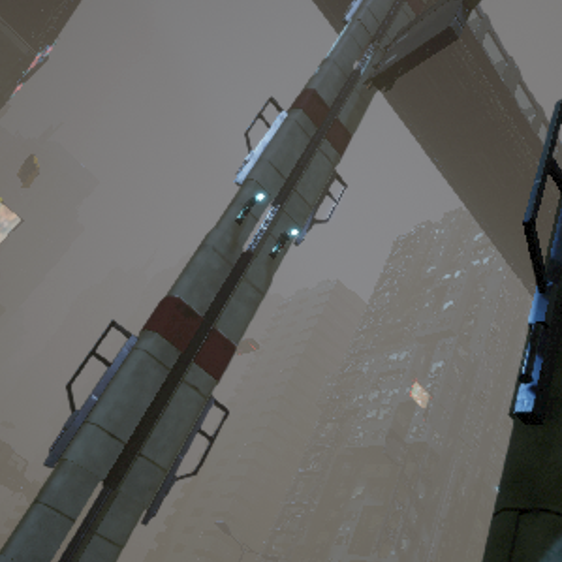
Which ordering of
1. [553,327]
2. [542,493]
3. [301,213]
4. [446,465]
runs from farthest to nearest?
[446,465], [301,213], [553,327], [542,493]

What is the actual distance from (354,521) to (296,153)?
5679 centimetres

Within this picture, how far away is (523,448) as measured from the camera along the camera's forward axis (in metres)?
4.42

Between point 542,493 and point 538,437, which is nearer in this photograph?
point 542,493

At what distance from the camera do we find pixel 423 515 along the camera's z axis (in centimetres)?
5879

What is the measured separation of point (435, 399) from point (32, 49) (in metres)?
49.4

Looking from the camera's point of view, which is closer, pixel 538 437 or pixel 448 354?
pixel 538 437

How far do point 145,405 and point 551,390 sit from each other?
409 inches

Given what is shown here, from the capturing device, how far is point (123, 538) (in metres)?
12.2

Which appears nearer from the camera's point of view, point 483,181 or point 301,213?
point 301,213

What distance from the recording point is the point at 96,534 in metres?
11.9

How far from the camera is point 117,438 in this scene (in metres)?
12.7

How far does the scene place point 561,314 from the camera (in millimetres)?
4954

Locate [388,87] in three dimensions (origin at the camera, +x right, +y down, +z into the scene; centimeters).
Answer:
(354, -604, 2019)

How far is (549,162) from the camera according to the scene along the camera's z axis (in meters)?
5.59

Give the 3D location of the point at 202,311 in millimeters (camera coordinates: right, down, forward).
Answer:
(-1891, 854, 15007)

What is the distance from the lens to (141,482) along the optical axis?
1279 centimetres

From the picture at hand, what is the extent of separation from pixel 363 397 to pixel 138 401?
65107 mm

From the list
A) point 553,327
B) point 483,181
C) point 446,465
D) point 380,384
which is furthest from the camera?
point 380,384

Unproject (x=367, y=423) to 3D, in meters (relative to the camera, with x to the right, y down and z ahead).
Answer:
(10.74, 17.82, 71.29)

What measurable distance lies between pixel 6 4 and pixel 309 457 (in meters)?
57.6

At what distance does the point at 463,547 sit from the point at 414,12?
53.9 m

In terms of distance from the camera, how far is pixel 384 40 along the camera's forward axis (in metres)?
23.3
